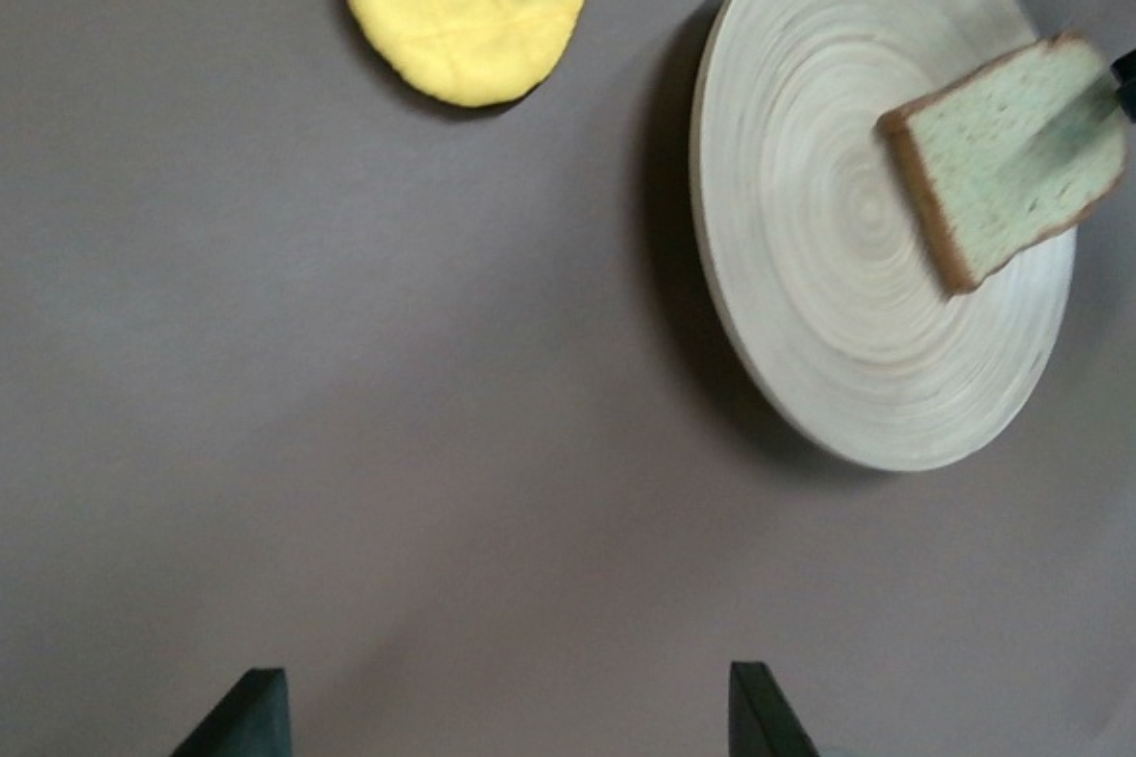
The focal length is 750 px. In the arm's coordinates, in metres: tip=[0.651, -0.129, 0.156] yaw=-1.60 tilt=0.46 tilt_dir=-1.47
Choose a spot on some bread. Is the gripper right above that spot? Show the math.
Bread: at (1008, 154)
Where the gripper would land: (366, 543)
Error right in the image: about 0.369 m
Error up in the image: about 0.189 m
Image right, in the arm's axes = (cos(yaw), sin(yaw)) = (cos(-1.60), sin(-1.60)) = (-0.029, -1.000)
Image up, in the arm's axes = (-sin(yaw), cos(yaw)) = (1.000, -0.029)
Move = error right * image right + error up * image up = 0.369 * (-0.029, -1.000) + 0.189 * (1.000, -0.029) = (0.178, -0.374) m
Target = tip + move = (0.651, -0.129) + (0.178, -0.374) = (0.829, -0.503) m
Distance to move = sqrt(0.178^2 + (-0.374)^2) = 0.414 m
Lined up (within 0.02 m)? 0.414 >= 0.02, so no
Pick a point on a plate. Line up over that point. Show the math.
Plate: at (846, 24)
Where the gripper would land: (366, 543)
Error right in the image: about 0.258 m
Error up in the image: about 0.251 m
Image right, in the arm's axes = (cos(yaw), sin(yaw)) = (cos(-1.60), sin(-1.60)) = (-0.029, -1.000)
Image up, in the arm's axes = (-sin(yaw), cos(yaw)) = (1.000, -0.029)
Move = error right * image right + error up * image up = 0.258 * (-0.029, -1.000) + 0.251 * (1.000, -0.029) = (0.244, -0.265) m
Target = tip + move = (0.651, -0.129) + (0.244, -0.265) = (0.895, -0.394) m
Distance to move = sqrt(0.244^2 + (-0.265)^2) = 0.360 m
Already lined up (within 0.02 m)? 0.360 >= 0.02, so no
